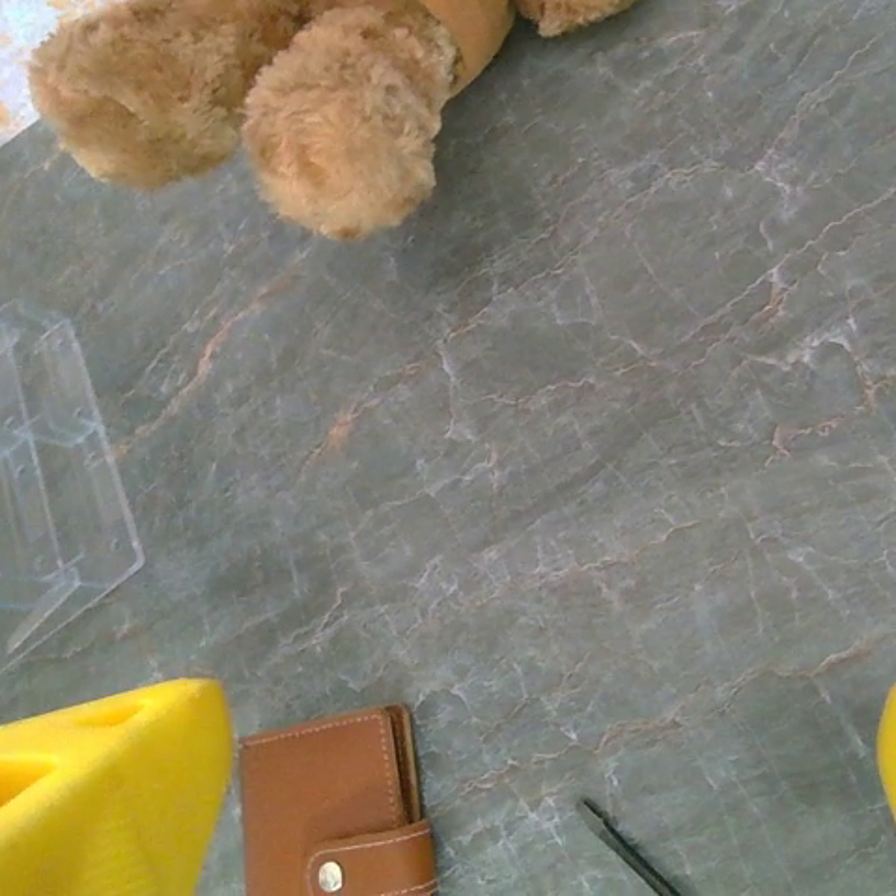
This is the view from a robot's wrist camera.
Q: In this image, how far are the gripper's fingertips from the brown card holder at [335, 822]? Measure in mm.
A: Close to 209mm.
